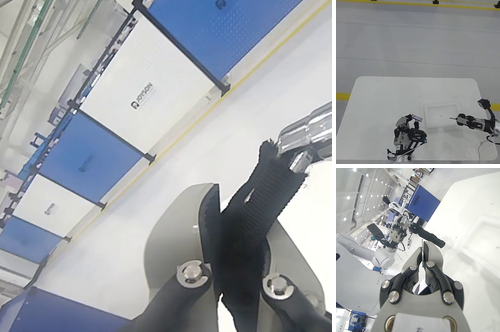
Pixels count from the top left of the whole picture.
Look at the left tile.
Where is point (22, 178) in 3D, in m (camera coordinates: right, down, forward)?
(-2.295, 0.242, 5.311)

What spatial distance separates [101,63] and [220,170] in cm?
197.4

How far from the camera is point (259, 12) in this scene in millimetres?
2819

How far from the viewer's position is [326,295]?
1.081 ft

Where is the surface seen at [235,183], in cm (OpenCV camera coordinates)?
(48.5, 11.6, 203.3)

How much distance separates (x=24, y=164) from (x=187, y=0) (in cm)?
393.1

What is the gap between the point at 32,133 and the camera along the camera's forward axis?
217.57 inches

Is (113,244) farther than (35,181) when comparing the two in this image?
No

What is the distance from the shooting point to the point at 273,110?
7.129ft

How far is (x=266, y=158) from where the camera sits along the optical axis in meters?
0.099

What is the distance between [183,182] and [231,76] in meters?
1.400

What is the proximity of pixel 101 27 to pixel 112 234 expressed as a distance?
9.465 feet

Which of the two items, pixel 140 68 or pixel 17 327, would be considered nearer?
pixel 17 327

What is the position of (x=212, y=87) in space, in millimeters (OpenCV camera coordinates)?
(531, -903, 3444)

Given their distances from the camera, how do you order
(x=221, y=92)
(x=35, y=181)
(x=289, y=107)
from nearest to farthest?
(x=289, y=107), (x=221, y=92), (x=35, y=181)

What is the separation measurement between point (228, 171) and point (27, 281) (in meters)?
5.206

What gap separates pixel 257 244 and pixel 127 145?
4.171 metres

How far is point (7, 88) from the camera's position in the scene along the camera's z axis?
535.0 cm

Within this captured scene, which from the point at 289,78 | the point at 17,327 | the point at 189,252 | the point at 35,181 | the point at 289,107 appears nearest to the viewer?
the point at 189,252

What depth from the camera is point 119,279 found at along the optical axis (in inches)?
110.64

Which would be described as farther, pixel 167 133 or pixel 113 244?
pixel 167 133

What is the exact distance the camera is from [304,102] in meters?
1.879

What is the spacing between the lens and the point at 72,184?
4827 millimetres
